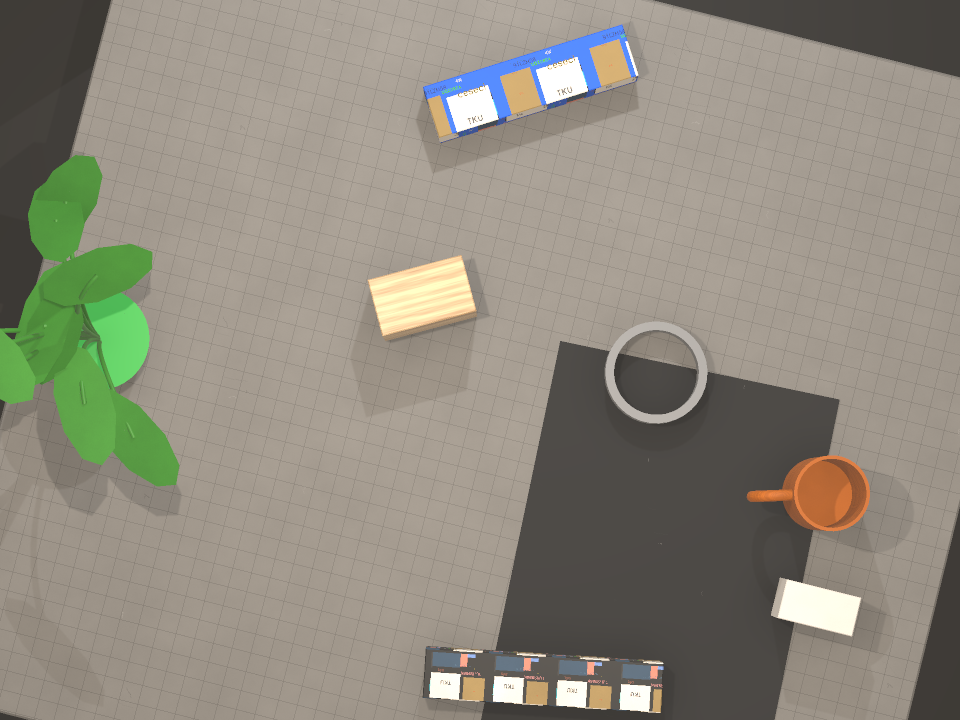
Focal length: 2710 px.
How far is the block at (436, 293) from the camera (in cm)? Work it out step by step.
Real size ~ 8.4 cm
Endpoints: (376, 310), (469, 285)
Size in the image = sqrt((469 - 376)**2 + (310 - 285)**2) = 96 px
Distance = focal length * real size / size in the image = 2710 * 8.4 / 96 = 237.1 cm
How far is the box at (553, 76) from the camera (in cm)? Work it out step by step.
Real size ~ 18.6 cm
Endpoints: (431, 115), (630, 52)
Size in the image = sqrt((630 - 431)**2 + (115 - 52)**2) = 209 px
Distance = focal length * real size / size in the image = 2710 * 18.6 / 209 = 241.2 cm
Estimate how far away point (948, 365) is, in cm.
245.2
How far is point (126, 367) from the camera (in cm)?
237.4
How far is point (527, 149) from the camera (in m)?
2.464
